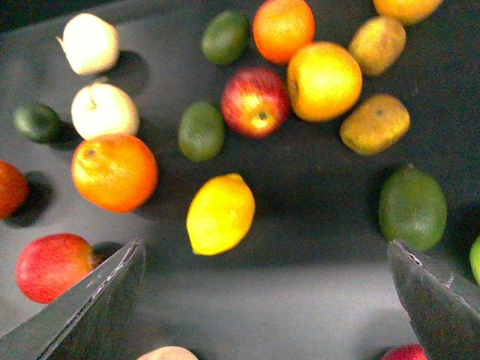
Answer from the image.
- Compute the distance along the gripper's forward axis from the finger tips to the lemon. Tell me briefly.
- Close to 0.168 m.
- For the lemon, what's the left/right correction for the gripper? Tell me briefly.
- Roughly 0.028 m to the left for the lemon.
